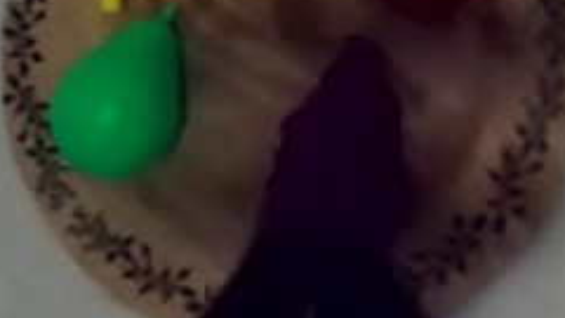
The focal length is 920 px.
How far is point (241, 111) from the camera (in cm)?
44.5
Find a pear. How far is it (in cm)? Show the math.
Pixel: (116, 109)
Edges: (57, 147), (182, 68)
Span in pixels = √((182 - 57)² + (147 - 68)²) = 148 px
Real span ≈ 7.1 cm
Distance = focal length × real span / span in pixels = 920 × 7.1 / 148 = 44.1 cm
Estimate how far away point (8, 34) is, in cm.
46.7
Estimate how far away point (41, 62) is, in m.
0.462
